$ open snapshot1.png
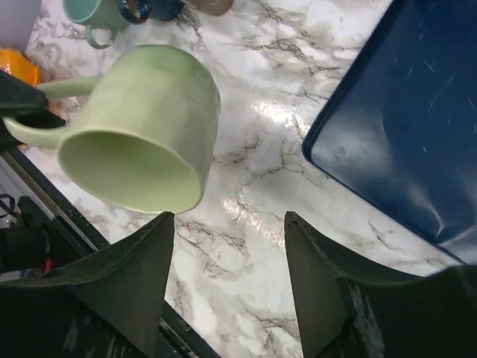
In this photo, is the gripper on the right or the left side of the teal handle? right
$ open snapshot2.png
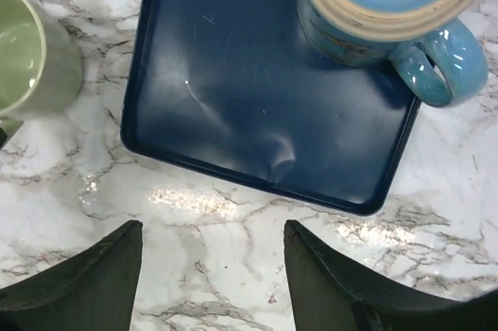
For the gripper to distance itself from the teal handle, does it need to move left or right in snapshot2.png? left
